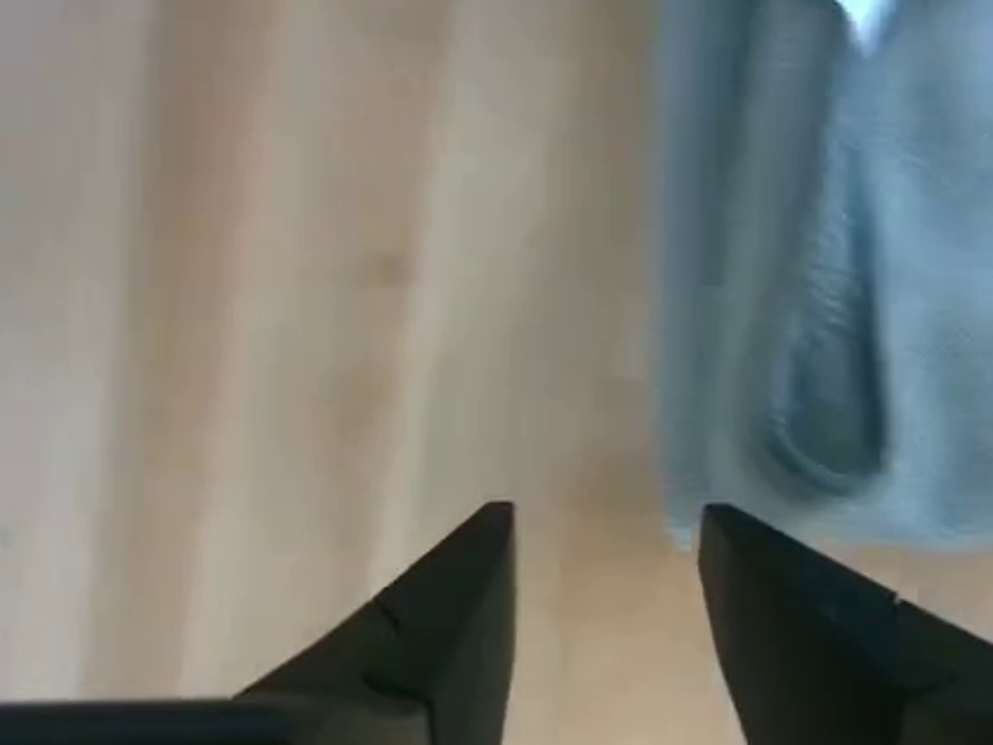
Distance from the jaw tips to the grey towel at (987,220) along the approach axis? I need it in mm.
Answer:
~56 mm.
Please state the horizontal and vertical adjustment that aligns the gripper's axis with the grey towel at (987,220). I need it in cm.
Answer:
7.3 cm to the right, 3.8 cm up.
